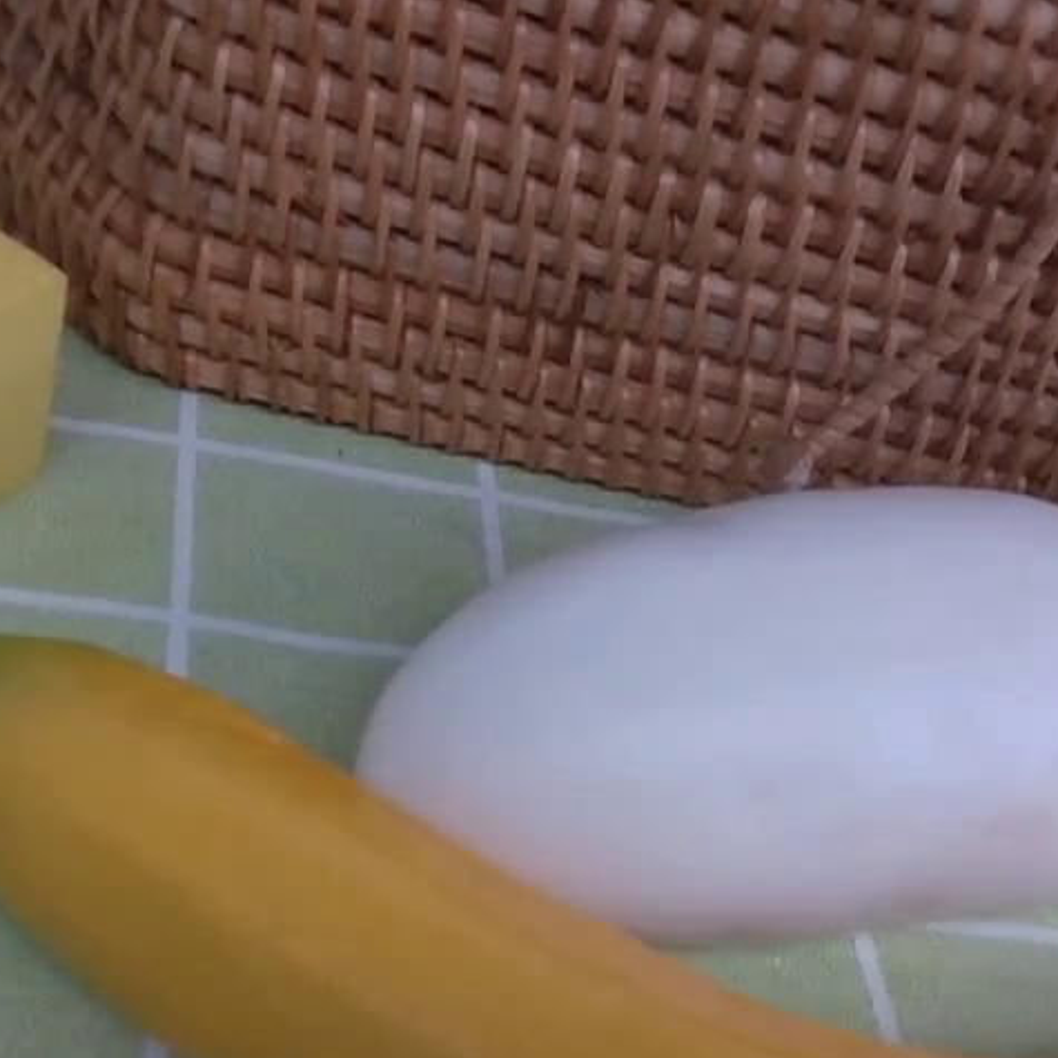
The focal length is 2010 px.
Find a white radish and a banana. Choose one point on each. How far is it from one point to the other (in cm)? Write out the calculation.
White radish: at (811, 707), depth ~ 24.7 cm
Banana: at (413, 1019), depth ~ 21.6 cm
Difference in the image plane ~ 5.9 cm
Depth difference = 24.7 - 21.6 = 3.1 cm
Distance = sqrt(difference in the image plane**2 + depth difference**2) = sqrt(5.9**2 + 3.1**2) = 6.7 cm
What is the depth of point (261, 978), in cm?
22.1
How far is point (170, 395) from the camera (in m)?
0.327
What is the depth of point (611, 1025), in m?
0.218
